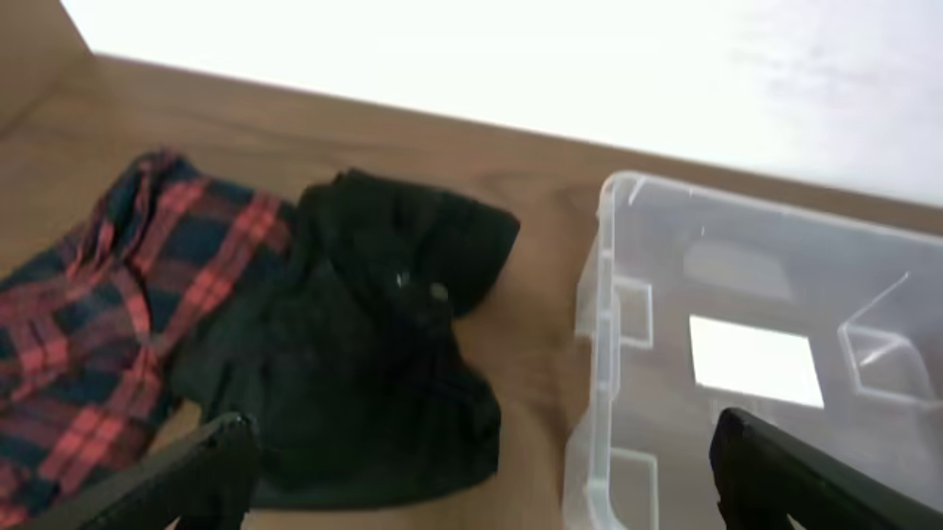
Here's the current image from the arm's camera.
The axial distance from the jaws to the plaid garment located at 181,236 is 32.1 cm.
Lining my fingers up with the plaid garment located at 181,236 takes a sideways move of 26.1 cm to the left.
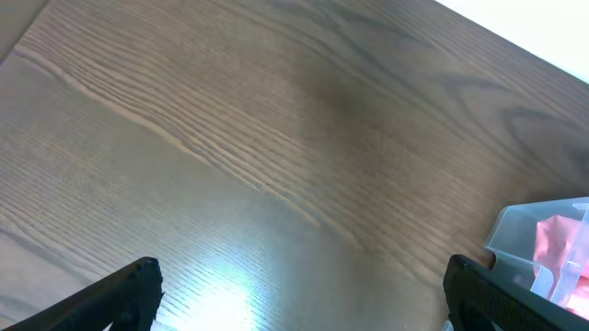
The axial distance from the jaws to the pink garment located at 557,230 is 19.1 cm.
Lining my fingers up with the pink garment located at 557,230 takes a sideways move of 28.9 cm to the right.
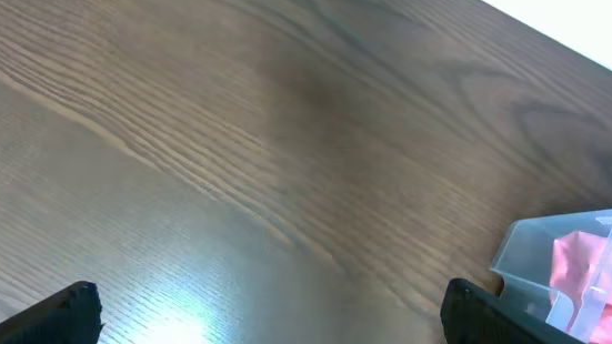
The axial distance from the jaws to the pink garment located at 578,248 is 19.2 cm.
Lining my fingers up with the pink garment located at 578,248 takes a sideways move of 28.9 cm to the right.
